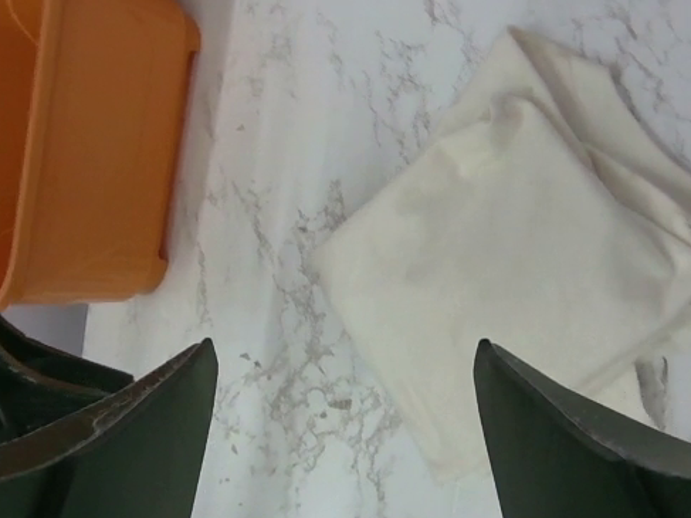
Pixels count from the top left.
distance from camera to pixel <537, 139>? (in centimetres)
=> Looks like 33.8 centimetres.
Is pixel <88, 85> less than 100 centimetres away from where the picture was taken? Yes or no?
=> Yes
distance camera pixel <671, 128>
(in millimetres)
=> It's about 309 millimetres away.
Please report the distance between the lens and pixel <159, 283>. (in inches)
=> It's roughly 25.2 inches from the lens.
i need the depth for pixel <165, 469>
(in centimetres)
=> Approximately 10.7 centimetres.
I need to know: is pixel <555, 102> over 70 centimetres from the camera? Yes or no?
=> No
